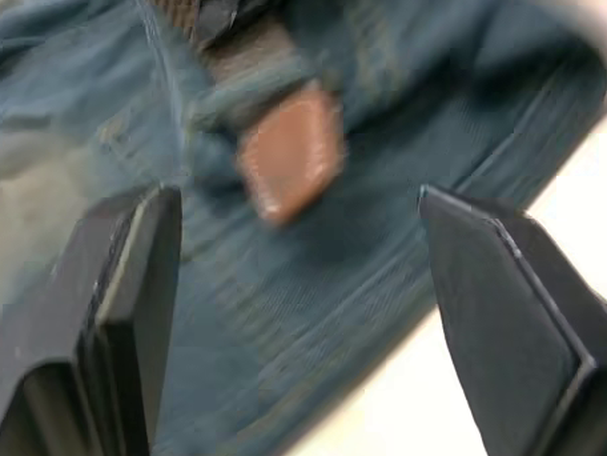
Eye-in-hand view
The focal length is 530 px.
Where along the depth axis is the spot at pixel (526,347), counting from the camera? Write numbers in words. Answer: sixty-nine millimetres
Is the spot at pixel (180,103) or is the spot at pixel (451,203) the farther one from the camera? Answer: the spot at pixel (180,103)
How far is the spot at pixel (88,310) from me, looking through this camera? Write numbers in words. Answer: sixty millimetres
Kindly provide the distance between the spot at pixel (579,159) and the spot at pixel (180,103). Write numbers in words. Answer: one hundred thirty-three millimetres
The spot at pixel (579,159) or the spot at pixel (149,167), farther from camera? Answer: the spot at pixel (149,167)
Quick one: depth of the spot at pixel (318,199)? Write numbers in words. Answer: one hundred fifty-seven millimetres
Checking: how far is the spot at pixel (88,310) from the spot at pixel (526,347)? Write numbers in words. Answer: fifty-four millimetres
